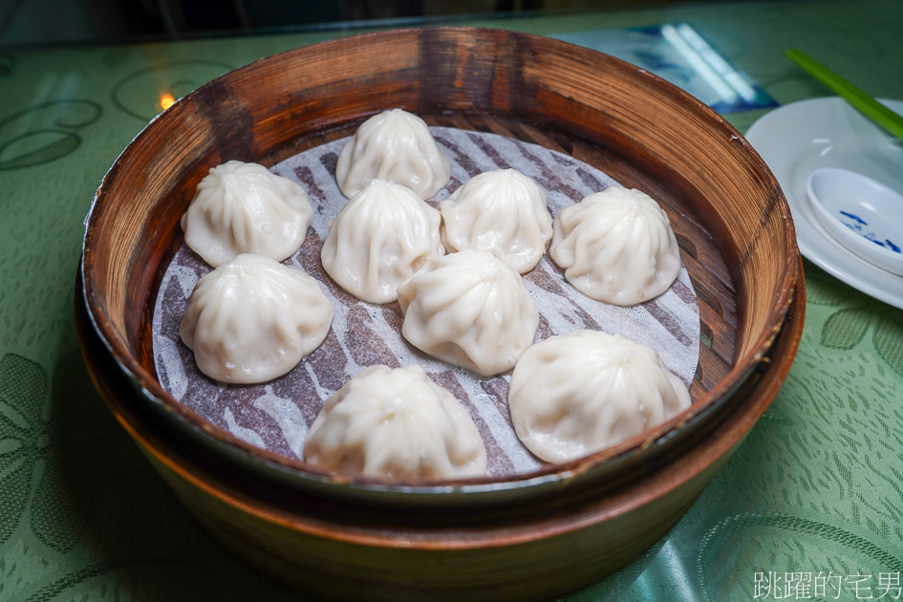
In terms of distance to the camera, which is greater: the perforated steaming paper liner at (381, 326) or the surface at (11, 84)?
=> The surface at (11, 84).
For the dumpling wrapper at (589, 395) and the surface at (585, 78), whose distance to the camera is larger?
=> The surface at (585, 78).
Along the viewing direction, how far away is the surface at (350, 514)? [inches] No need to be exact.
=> Approx. 8 in.
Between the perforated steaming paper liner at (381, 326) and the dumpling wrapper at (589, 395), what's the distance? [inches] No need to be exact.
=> Approx. 3 in.
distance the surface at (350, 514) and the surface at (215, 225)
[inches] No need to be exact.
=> Approx. 5 in.
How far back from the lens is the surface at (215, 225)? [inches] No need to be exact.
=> Approx. 12 in.
